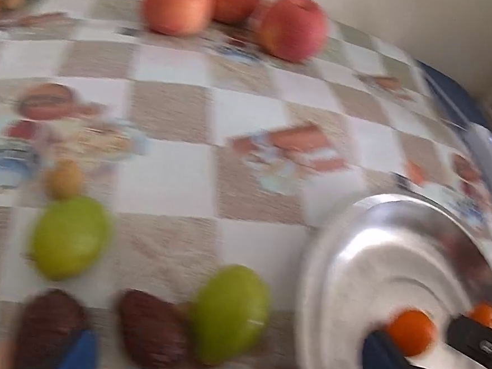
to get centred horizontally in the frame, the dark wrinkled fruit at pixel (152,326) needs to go right.
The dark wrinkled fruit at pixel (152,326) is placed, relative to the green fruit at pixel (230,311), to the left in this shot.
